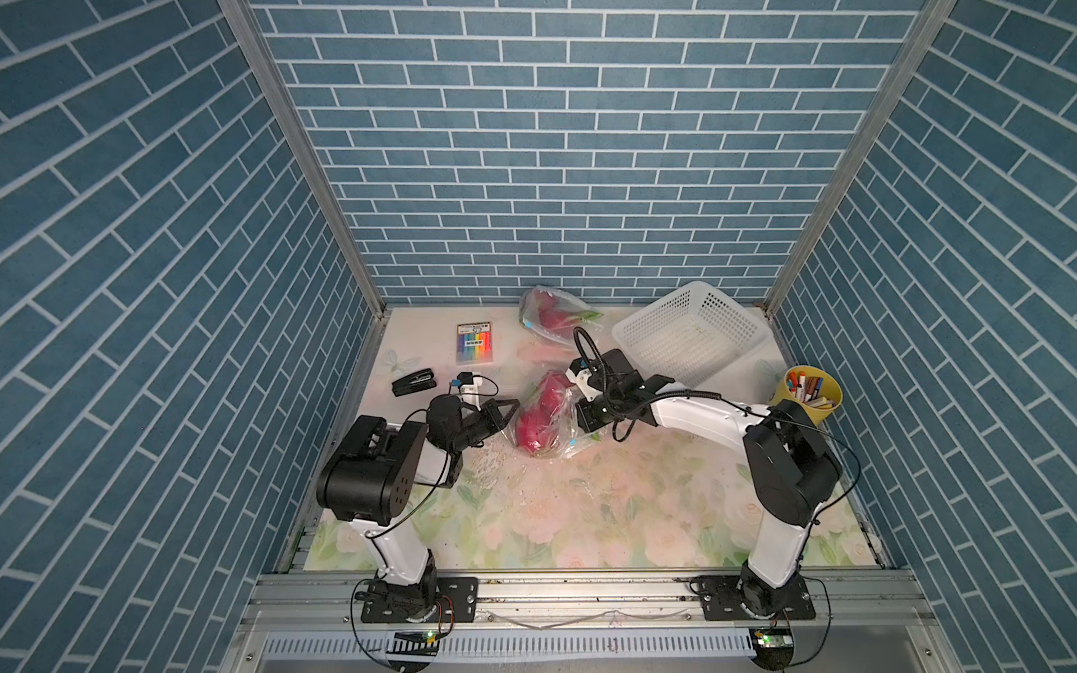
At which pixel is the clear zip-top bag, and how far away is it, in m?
(547, 423), 0.823 m
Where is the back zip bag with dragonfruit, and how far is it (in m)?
(548, 312), 1.070 m
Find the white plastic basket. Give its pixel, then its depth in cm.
(691, 333), 117.1 cm
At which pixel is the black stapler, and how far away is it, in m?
(422, 380), 1.043 m
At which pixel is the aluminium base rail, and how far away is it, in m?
(535, 624), 0.733 m
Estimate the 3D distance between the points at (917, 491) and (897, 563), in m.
0.175
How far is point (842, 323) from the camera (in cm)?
97.4
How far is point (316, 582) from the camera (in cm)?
78.1
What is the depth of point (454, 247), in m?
1.108
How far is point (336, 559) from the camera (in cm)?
80.4
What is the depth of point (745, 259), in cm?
114.7
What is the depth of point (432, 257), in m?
1.133
